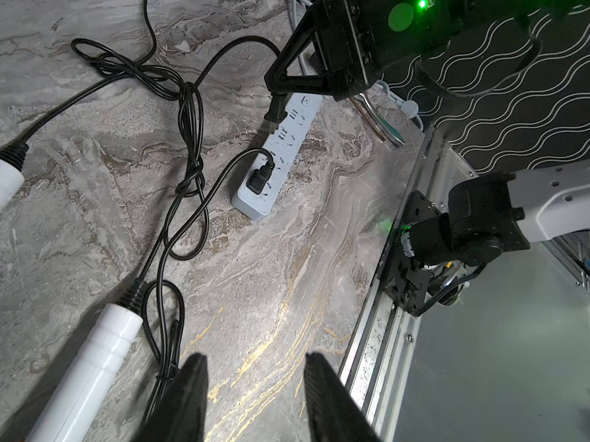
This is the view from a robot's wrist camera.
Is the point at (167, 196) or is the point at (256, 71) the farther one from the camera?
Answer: point at (256, 71)
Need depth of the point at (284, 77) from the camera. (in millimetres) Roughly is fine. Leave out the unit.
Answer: 269
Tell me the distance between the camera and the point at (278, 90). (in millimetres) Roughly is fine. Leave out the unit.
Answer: 273
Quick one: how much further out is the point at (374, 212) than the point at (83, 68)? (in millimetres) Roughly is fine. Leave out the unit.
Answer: 172
